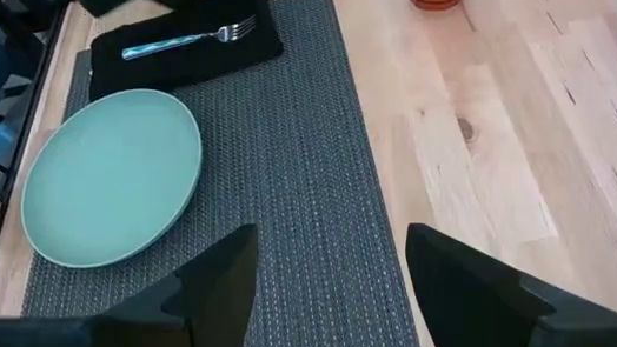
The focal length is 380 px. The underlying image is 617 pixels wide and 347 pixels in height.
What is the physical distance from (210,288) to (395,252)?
27.3 centimetres

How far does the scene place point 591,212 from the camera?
308 millimetres

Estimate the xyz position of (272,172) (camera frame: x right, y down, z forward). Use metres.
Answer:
(-0.036, -0.001, 0.376)

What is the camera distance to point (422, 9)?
0.437 m

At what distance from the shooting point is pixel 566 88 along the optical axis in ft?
1.179

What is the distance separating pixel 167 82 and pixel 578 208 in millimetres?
427

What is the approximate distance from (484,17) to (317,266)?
31.9cm

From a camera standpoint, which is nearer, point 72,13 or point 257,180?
point 257,180

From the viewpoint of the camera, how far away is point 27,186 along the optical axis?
0.389 metres

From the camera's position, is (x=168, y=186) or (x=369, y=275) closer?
(x=369, y=275)

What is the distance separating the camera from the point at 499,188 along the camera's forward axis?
12.95 inches

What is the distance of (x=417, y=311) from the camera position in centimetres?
29.8

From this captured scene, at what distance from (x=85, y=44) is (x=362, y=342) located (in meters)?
0.528

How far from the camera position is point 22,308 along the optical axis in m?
0.359

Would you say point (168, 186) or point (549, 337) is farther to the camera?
point (168, 186)

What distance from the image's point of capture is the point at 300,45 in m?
0.446

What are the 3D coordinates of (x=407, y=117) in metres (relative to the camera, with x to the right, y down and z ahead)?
(0.096, -0.055, 0.377)

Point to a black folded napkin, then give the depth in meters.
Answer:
(187, 34), 0.469 meters
